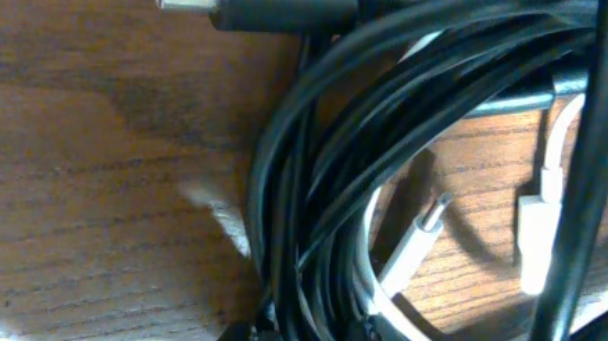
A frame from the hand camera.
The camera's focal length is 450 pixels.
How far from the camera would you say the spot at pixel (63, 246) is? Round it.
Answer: approximately 3 inches
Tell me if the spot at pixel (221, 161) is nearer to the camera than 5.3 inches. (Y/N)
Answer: Y
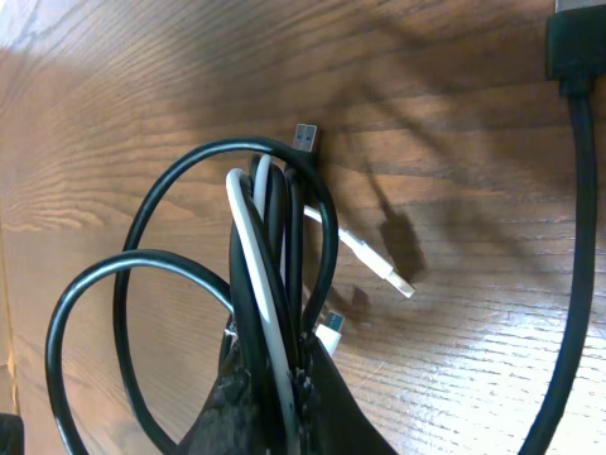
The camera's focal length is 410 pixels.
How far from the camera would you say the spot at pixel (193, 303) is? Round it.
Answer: approximately 11 inches
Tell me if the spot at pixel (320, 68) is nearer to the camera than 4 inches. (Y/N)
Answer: N
